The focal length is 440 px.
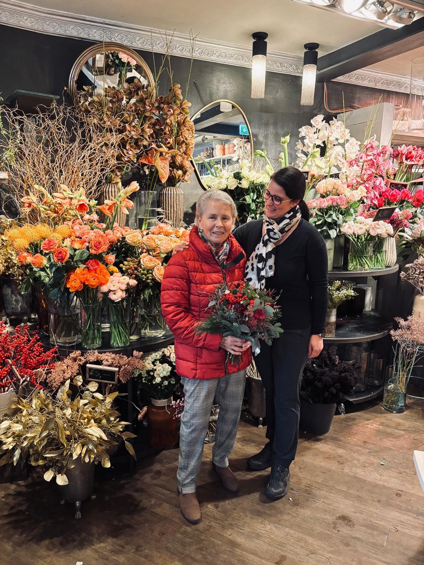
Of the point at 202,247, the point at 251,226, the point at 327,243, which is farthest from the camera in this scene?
the point at 327,243

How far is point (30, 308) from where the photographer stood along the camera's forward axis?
9.32 feet

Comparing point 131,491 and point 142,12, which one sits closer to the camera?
point 131,491

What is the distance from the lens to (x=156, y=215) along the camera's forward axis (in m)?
3.43

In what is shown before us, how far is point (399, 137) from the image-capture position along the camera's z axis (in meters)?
3.96

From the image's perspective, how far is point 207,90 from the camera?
12.7 ft

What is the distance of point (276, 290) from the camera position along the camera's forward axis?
2.12m

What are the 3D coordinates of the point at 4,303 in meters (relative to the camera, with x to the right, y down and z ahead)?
(-1.31, 0.13, 2.77)

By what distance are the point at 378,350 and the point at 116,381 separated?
7.57ft

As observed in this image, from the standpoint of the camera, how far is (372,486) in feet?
7.77

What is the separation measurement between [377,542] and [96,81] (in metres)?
3.37

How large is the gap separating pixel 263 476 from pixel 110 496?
827 millimetres

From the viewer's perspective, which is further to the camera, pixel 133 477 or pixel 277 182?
pixel 133 477

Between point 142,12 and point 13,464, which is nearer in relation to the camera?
point 13,464

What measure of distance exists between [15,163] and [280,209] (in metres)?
1.77

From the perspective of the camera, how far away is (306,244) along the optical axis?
2.08m

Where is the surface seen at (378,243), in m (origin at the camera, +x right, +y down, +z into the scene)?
(1.21, -0.29, 3.20)

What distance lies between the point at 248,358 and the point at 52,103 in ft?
7.45

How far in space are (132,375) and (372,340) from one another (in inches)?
82.6

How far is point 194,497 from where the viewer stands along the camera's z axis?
212 cm

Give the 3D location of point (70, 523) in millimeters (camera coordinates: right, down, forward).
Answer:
(-652, 1115, 2029)

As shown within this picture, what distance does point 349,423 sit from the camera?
3051 mm

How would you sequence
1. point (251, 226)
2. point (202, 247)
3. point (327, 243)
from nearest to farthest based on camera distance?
point (202, 247)
point (251, 226)
point (327, 243)
